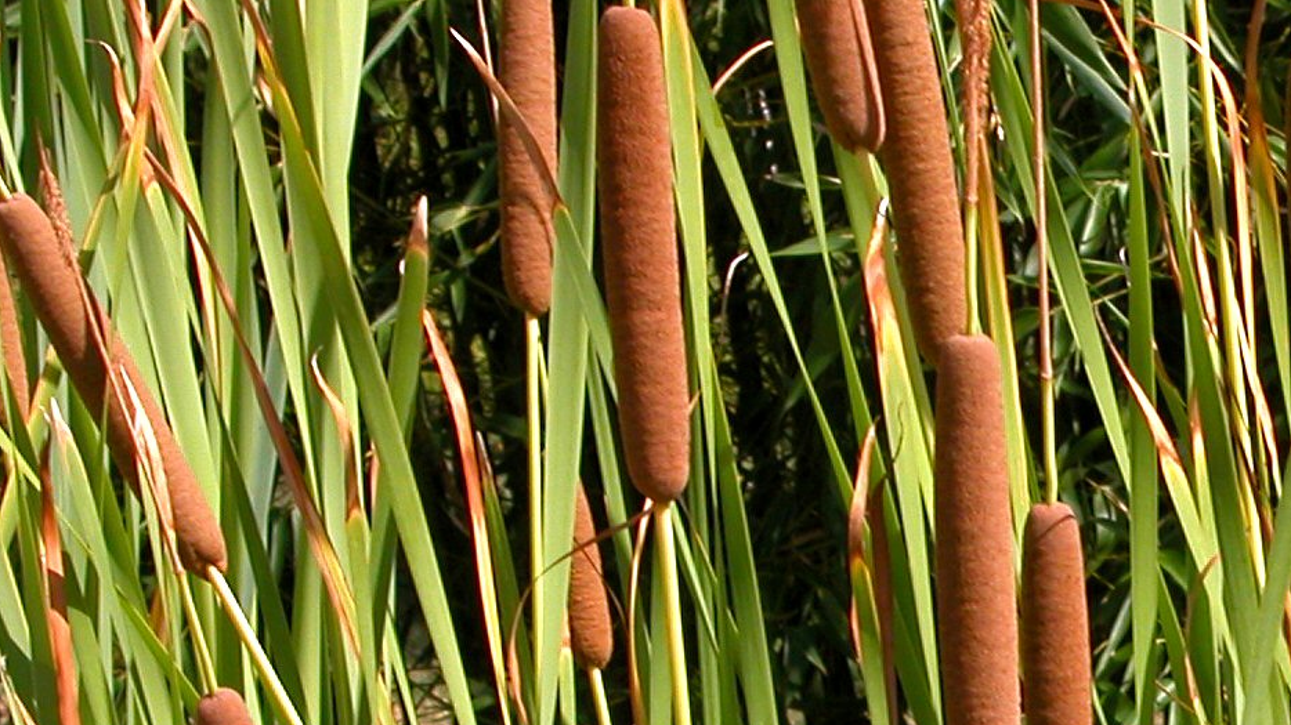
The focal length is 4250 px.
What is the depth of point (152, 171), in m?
1.65
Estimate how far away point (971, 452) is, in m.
1.49
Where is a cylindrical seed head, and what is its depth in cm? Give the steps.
Pixel: (639, 250)
Edges: (622, 3), (657, 493)
Apparent size = √((657 - 622)² + (493 - 3)²) = 491 px
True size ≈ 18.0 cm
Depth = focal length · true size / apparent size = 4250 · 18.0 / 491 = 155.8 cm
